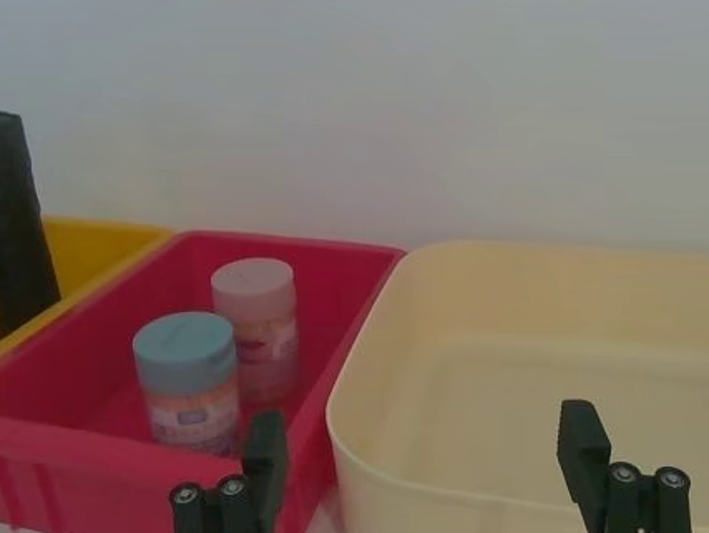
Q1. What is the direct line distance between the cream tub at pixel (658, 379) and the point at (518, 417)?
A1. About 10.3cm

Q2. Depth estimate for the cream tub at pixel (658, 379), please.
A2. About 41.7cm

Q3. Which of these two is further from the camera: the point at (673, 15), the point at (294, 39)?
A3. The point at (294, 39)

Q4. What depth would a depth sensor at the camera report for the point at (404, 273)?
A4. About 42.3cm

